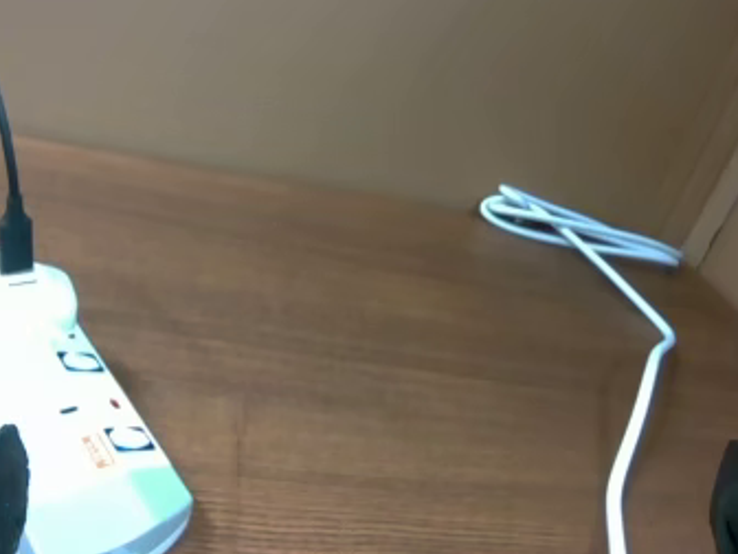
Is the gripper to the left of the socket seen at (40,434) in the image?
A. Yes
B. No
B
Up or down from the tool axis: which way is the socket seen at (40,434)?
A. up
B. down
B
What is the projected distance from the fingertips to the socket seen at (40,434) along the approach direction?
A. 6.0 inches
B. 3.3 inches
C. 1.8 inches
A
